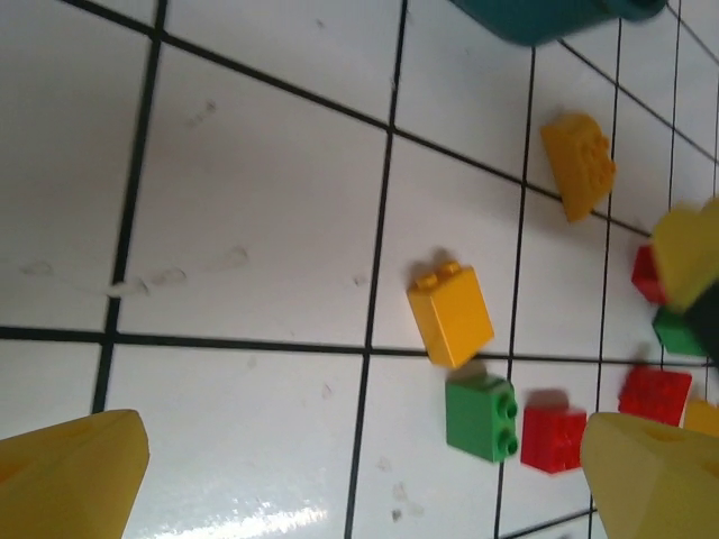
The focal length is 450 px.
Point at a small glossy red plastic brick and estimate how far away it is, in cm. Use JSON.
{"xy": [645, 277], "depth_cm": 32.8}
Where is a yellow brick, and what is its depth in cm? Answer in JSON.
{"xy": [445, 298], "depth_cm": 19.9}
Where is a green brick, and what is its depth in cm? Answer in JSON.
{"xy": [480, 403], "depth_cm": 20.2}
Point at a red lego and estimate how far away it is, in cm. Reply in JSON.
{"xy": [653, 393], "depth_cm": 31.0}
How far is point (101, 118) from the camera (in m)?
0.14
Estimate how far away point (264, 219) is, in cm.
16.7
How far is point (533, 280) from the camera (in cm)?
26.1
